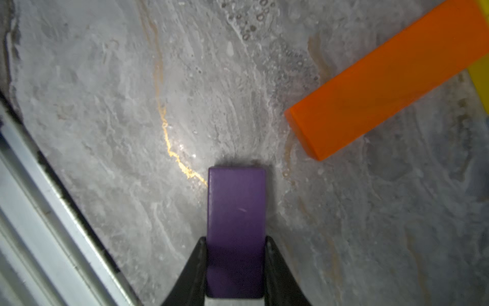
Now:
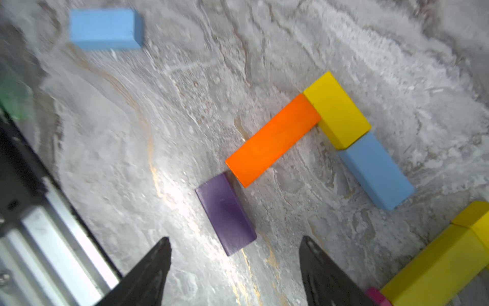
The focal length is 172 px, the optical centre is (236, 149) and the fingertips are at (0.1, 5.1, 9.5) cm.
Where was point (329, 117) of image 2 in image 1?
out of view
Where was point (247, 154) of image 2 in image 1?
[333, 103]
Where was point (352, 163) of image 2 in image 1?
out of view
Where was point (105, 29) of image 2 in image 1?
out of view
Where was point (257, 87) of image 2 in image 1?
out of view
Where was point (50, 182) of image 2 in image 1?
[6, 111]
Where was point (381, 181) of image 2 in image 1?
out of view
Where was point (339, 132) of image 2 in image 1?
out of view
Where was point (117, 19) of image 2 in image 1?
out of view
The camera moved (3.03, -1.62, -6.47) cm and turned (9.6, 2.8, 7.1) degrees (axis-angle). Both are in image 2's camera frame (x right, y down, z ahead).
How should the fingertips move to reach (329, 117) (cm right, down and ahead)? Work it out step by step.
Same point in image 1: out of view, so can't triangulate
Estimated depth ≈ 15.2 cm
Right of the camera ≈ 8.3 cm
Down from the camera ≈ -2.6 cm
From the fingertips = (right, down, depth) − fingertips = (8.3, -2.6, 15.2) − (0.1, 5.1, 9.5) = (8.2, -7.7, 5.7) cm
Would closing now pinch that exact spot? no
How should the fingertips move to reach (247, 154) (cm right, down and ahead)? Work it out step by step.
Same point in image 1: (333, 103)
Lens distortion: small
Corrected for the turn = (333, 103) rotated by (-9.6, -2.8, -7.1) degrees = (315, 123)
Parallax in x = 315 − 247 = 68 px
Pixels from centre = 315 − 236 = 79 px
Depth = (focal length × move right − pixels from centre × move ahead) ÷ parallax = (172 × 3.03 − 79 × (-6.47)) ÷ 68 = (521.16 − (-511.13)) ÷ 68 = 1032.29 ÷ 68 = 15.2 cm
Right of the camera = (x − centre x) × depth ÷ focal length = (247 − 236) × 15.2 ÷ 172 = 1.0 cm
Down from the camera = (y − centre y) × depth ÷ focal length = (154 − 149) × 15.2 ÷ 172 = 0.4 cm
From the fingertips = (right, down, depth) − fingertips = (1.0, 0.4, 15.2) − (0.1, 5.1, 9.5) = (0.9, -4.7, 5.7) cm
Would closing now pinch that exact spot? no
